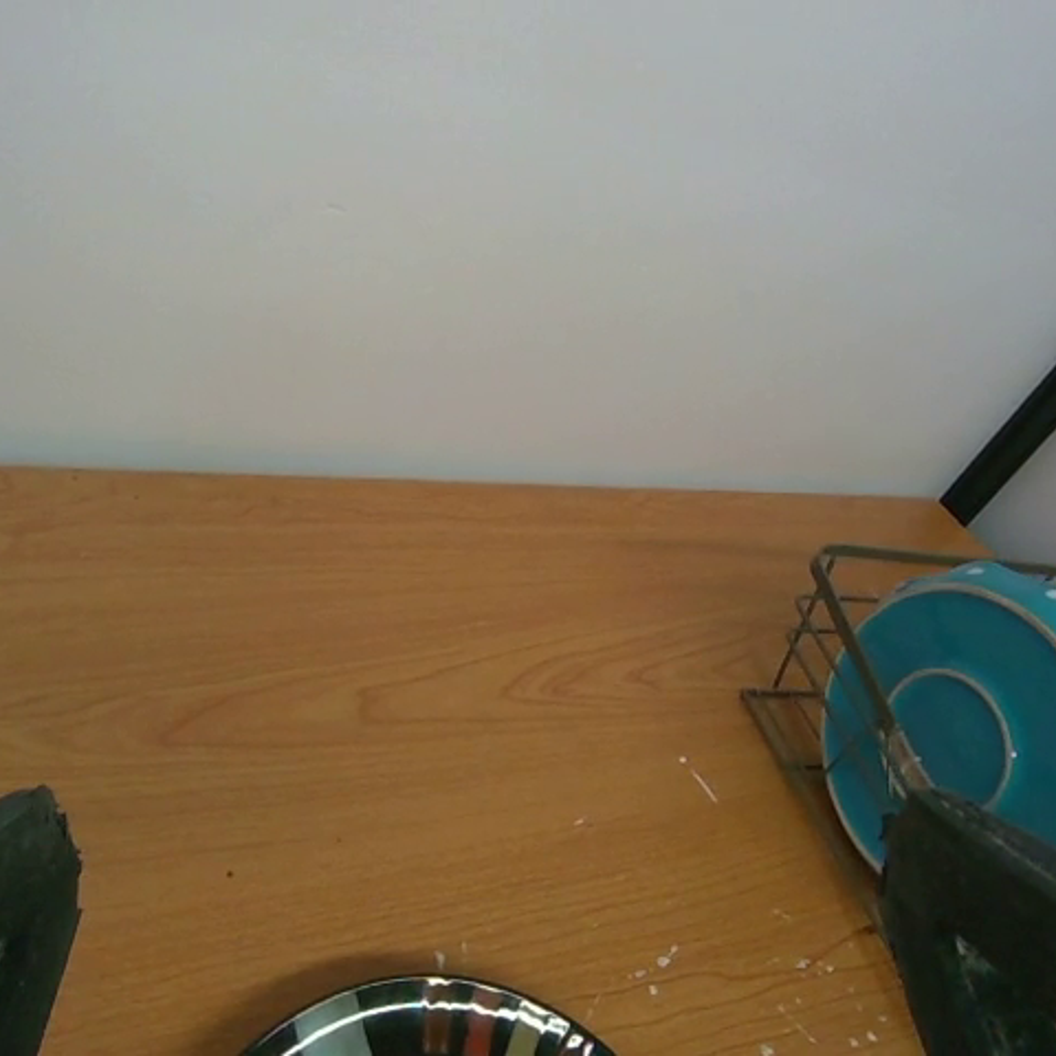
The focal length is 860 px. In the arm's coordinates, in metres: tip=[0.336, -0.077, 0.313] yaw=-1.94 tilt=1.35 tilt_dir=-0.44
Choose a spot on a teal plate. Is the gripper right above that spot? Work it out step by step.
Teal plate: pixel (1028, 713)
Going straight down, the gripper lands: below the image
Offset right in the image ≈ 0.328 m
Offset up in the image ≈ 0.218 m
Image right, in the arm's axes = (cos(yaw), sin(yaw)) = (cos(-1.94), sin(-1.94)) = (-0.361, -0.933)
Image up, in the arm's axes = (-sin(yaw), cos(yaw)) = (0.933, -0.361)
Move = offset right × image right + offset up × image up = 0.328 × (-0.361, -0.933) + 0.218 × (0.933, -0.361) = (0.085, -0.385) m
Goal = tip + move = (0.336, -0.077) + (0.085, -0.385) = (0.421, -0.462) m
Length of the move = √(0.085² + (-0.385)²) = 0.394 m
Lined up (within 0.02 m)? 0.394 ≥ 0.02, so no
